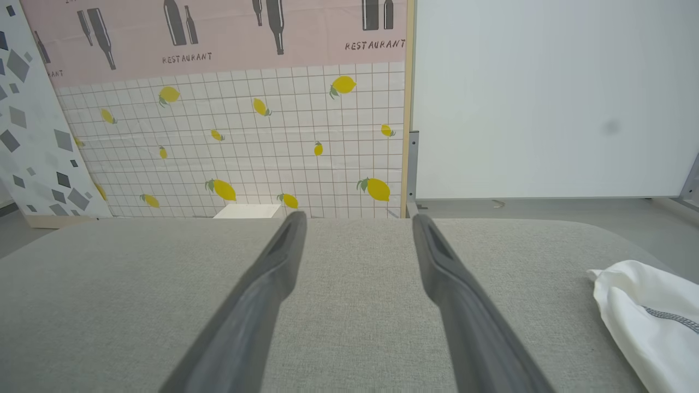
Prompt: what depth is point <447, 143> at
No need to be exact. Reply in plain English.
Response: 1035 millimeters.

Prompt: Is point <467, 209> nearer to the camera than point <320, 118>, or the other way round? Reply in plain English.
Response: Going with point <320, 118>.

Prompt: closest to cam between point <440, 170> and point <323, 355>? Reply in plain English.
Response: Point <323, 355> is closer.

